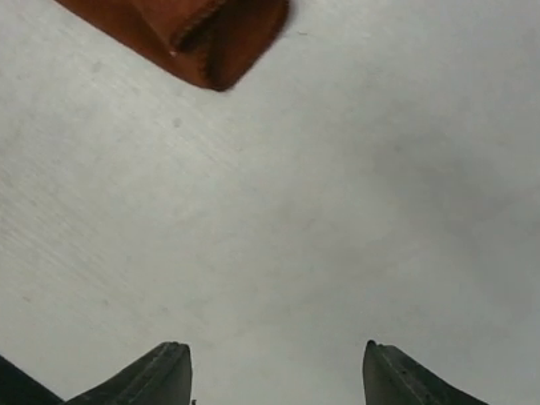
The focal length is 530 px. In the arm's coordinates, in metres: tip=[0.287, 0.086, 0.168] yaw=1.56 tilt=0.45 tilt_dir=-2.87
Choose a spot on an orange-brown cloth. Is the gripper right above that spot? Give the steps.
Orange-brown cloth: pixel (202, 19)
Going straight down, the gripper lands at: (309, 189)
Gap right in the image ≈ -0.052 m
Gap up in the image ≈ 0.086 m
Image right, in the arm's axes = (cos(yaw), sin(yaw)) = (cos(1.56), sin(1.56)) = (0.011, 1.000)
Image up, in the arm's axes = (-sin(yaw), cos(yaw)) = (-1.000, 0.011)
Move = gap right × image right + gap up × image up = -0.052 × (0.011, 1.000) + 0.086 × (-1.000, 0.011) = (-0.087, -0.051) m
New position = tip + move = (0.287, 0.086) + (-0.087, -0.051) = (0.200, 0.035) m
Length of the move = √((-0.087)² + (-0.051)²) = 0.101 m
Lined up (within 0.02 m)? 0.101 ≥ 0.02, so no
